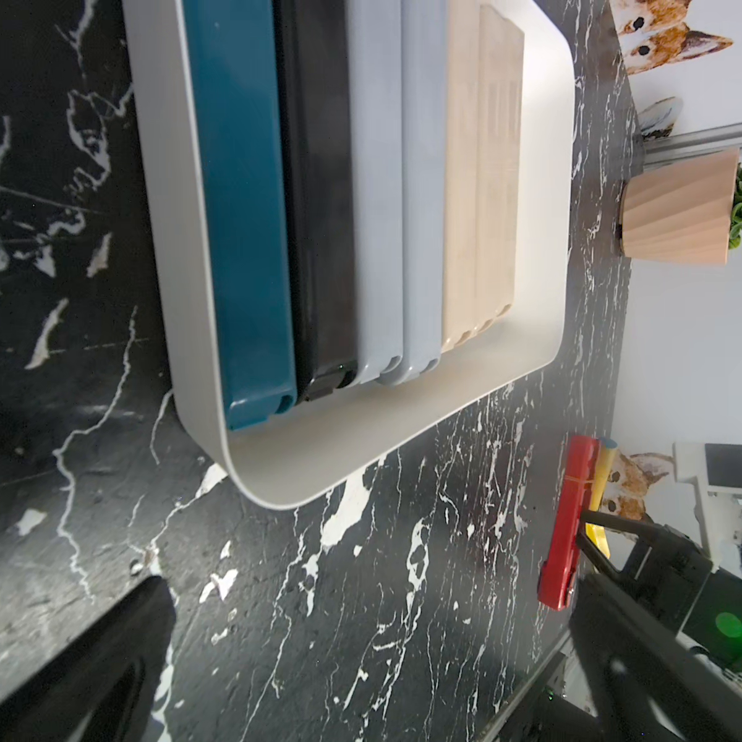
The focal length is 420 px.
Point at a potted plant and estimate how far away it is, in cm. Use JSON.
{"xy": [691, 207], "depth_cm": 50.6}
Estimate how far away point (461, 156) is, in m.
0.175
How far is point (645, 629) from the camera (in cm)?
7.8
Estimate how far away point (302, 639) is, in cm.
18.5
